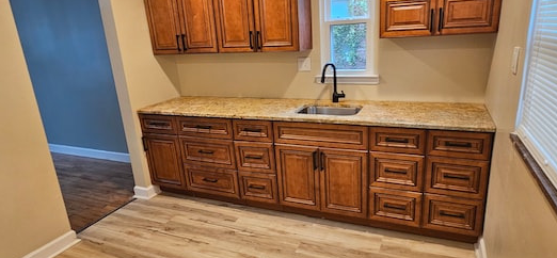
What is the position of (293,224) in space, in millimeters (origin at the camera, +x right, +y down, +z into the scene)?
(128, 753, 2655)

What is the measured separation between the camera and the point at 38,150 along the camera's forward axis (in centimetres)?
242

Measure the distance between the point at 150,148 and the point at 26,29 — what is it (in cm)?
276

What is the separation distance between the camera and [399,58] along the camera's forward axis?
101 inches

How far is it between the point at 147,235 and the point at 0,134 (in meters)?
1.16

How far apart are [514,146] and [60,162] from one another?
191 inches

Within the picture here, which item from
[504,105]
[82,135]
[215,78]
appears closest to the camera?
[504,105]

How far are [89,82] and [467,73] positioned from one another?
401 centimetres

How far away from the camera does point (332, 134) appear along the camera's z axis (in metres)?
2.36

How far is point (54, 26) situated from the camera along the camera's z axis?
13.4 ft

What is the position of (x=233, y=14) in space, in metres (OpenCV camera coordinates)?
(-0.36, -0.94, 2.74)

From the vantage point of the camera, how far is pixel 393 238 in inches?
93.4

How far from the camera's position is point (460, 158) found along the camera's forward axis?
6.68 ft

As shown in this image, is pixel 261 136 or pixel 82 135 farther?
pixel 82 135

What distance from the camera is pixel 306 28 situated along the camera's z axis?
271cm

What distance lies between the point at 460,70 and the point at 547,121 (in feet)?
4.73

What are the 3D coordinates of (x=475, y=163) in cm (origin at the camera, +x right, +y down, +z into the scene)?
(123, 22, 200)

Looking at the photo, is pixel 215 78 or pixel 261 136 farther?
pixel 215 78

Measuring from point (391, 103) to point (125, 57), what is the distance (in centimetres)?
224

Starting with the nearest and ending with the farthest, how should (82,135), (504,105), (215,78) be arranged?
(504,105) < (215,78) < (82,135)

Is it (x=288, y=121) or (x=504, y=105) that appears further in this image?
(x=288, y=121)

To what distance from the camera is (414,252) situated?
7.25 ft

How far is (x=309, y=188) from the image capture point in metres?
2.57
